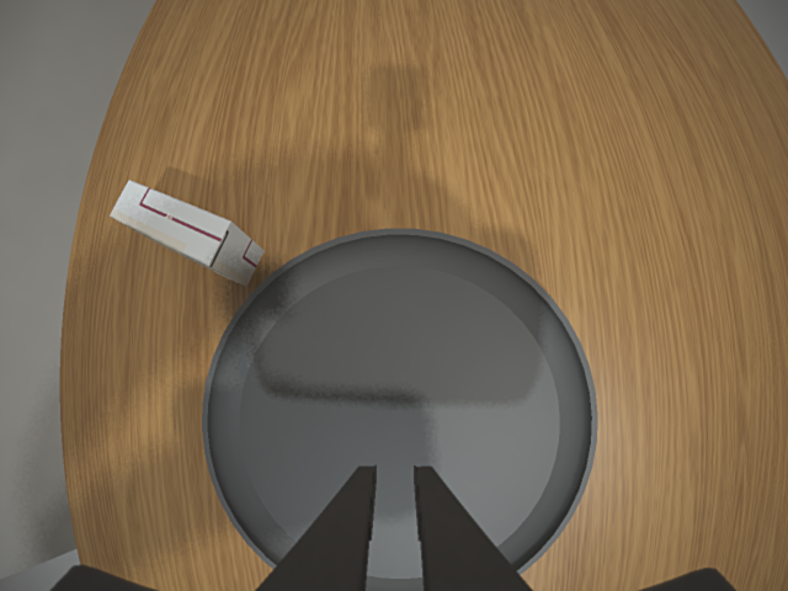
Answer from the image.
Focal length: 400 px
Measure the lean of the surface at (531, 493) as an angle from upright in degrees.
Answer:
90 deg
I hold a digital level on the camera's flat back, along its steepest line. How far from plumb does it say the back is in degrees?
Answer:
78 deg
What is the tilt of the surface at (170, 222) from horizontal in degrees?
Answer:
0 deg
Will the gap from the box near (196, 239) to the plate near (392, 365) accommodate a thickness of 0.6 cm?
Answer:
Yes
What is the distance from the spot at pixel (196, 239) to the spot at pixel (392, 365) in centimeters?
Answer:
11.2 cm
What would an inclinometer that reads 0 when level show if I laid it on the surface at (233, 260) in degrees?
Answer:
90 deg
